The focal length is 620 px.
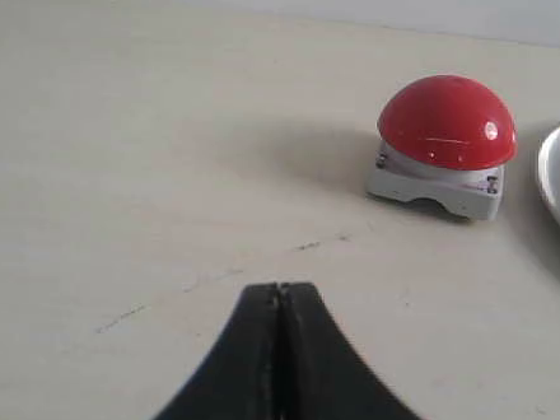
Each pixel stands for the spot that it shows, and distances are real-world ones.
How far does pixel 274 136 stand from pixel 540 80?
0.922 feet

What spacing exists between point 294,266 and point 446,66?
1.054 feet

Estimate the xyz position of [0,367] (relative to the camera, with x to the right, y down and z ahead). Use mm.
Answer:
(-131, 73, 300)

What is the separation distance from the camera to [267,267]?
363 millimetres

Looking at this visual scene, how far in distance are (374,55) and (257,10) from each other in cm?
14.1

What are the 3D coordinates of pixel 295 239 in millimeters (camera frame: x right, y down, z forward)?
(10, 18, 384)

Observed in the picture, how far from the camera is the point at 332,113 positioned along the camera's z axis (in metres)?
0.506

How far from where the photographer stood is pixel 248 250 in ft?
1.226

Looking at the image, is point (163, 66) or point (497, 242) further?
point (163, 66)

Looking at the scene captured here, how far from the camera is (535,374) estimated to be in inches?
12.72

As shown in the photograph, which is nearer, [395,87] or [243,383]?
[243,383]

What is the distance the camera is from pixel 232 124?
48.0cm

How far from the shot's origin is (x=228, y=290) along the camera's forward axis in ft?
1.141

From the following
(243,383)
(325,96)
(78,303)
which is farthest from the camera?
(325,96)

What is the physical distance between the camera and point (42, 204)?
0.390 m

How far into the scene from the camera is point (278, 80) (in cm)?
54.2

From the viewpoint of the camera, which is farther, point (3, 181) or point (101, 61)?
point (101, 61)

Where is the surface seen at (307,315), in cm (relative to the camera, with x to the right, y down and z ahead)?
(0.4, 1.7, 10.2)

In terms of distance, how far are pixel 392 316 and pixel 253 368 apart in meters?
0.267

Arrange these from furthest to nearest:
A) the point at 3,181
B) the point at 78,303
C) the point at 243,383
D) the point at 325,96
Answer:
1. the point at 325,96
2. the point at 3,181
3. the point at 78,303
4. the point at 243,383

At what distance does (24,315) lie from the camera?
12.77 inches

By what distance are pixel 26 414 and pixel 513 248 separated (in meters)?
0.287

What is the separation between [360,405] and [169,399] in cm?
23.4
